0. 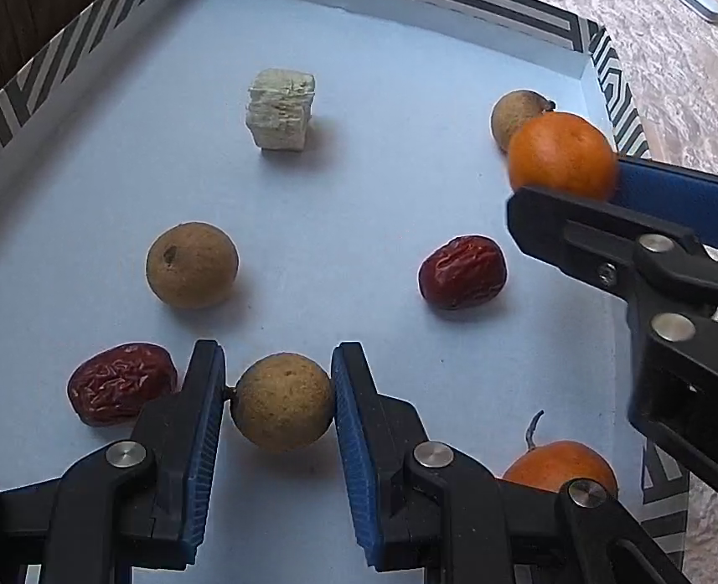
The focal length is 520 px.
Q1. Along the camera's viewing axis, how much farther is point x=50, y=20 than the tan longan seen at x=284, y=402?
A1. Subtracting the depth of the tan longan seen at x=284, y=402 from that of point x=50, y=20 gives 178 millimetres.

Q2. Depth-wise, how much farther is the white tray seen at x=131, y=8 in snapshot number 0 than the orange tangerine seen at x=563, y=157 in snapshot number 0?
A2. The range offset of the white tray seen at x=131, y=8 in snapshot number 0 beyond the orange tangerine seen at x=563, y=157 in snapshot number 0 is 64 millimetres.

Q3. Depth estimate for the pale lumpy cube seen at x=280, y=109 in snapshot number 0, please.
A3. In camera coordinates, the pale lumpy cube seen at x=280, y=109 in snapshot number 0 has a depth of 158 millimetres.

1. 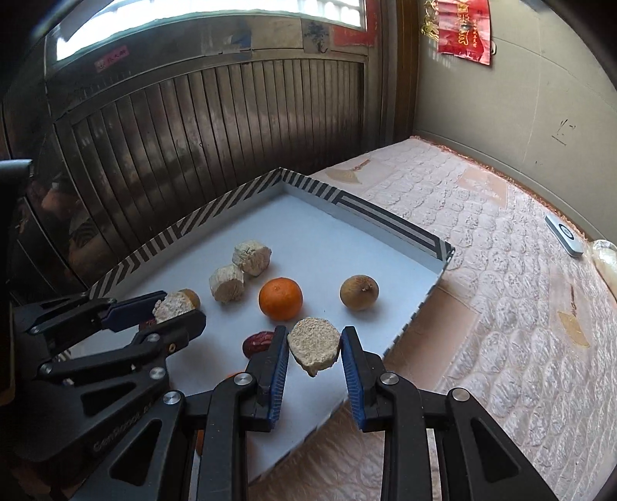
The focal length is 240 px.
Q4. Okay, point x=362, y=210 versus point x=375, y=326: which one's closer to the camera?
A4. Checking point x=362, y=210 against point x=375, y=326, the one with less depth is point x=375, y=326.

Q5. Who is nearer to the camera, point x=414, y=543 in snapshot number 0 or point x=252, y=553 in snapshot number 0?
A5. Of point x=252, y=553 in snapshot number 0 and point x=414, y=543 in snapshot number 0, the one nearer the lens is point x=414, y=543 in snapshot number 0.

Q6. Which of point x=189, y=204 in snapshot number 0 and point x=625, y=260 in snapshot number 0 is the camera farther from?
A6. Seen from the camera, of point x=189, y=204 in snapshot number 0 and point x=625, y=260 in snapshot number 0 the further one is point x=189, y=204 in snapshot number 0.

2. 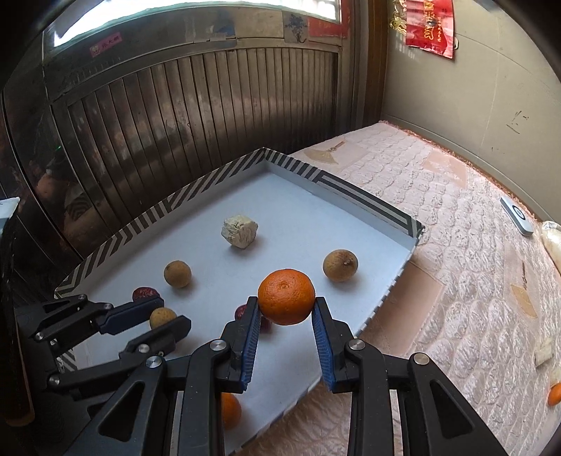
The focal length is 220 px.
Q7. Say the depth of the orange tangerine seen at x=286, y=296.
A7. From the viewpoint of this photo, the orange tangerine seen at x=286, y=296 is 105 millimetres away.

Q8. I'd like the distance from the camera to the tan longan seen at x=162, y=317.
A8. The depth of the tan longan seen at x=162, y=317 is 129 millimetres.

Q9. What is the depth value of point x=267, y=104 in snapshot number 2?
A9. Point x=267, y=104 in snapshot number 2 has a depth from the camera of 365 millimetres.

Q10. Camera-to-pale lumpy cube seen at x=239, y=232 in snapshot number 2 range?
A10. From where the picture was taken, the pale lumpy cube seen at x=239, y=232 in snapshot number 2 is about 185 millimetres away.

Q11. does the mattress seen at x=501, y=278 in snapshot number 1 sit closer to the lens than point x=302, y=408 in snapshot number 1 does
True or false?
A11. false

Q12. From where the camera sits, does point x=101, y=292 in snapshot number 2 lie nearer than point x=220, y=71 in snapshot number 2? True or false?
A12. true

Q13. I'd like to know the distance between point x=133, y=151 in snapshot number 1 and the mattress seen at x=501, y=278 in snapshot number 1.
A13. Measured point to point, point x=133, y=151 in snapshot number 1 and the mattress seen at x=501, y=278 in snapshot number 1 are 470 millimetres apart.

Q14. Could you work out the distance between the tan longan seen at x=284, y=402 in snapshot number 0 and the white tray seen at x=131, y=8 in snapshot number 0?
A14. Measured point to point, the tan longan seen at x=284, y=402 in snapshot number 0 and the white tray seen at x=131, y=8 in snapshot number 0 are 184 millimetres apart.

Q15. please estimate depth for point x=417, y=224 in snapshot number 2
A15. The range from the camera to point x=417, y=224 in snapshot number 2 is 171 millimetres.

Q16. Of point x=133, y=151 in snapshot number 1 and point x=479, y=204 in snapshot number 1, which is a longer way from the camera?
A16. Ranking point x=133, y=151 in snapshot number 1 and point x=479, y=204 in snapshot number 1 by depth, the farther comes out as point x=479, y=204 in snapshot number 1.

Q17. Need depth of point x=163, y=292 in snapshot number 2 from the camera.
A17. The camera sees point x=163, y=292 in snapshot number 2 at a depth of 174 millimetres.

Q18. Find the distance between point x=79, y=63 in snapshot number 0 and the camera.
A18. The distance from the camera to point x=79, y=63 in snapshot number 0 is 162 millimetres.

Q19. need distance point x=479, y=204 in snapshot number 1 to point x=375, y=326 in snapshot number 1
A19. In the real scene, point x=479, y=204 in snapshot number 1 and point x=375, y=326 in snapshot number 1 are separated by 277 millimetres, point to point.

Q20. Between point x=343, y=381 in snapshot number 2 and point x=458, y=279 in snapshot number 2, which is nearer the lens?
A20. Looking at point x=458, y=279 in snapshot number 2 and point x=343, y=381 in snapshot number 2, what sits nearer the lens is point x=343, y=381 in snapshot number 2.

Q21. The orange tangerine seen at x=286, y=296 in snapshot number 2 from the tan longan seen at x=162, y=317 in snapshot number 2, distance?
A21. The orange tangerine seen at x=286, y=296 in snapshot number 2 and the tan longan seen at x=162, y=317 in snapshot number 2 are 93 millimetres apart.

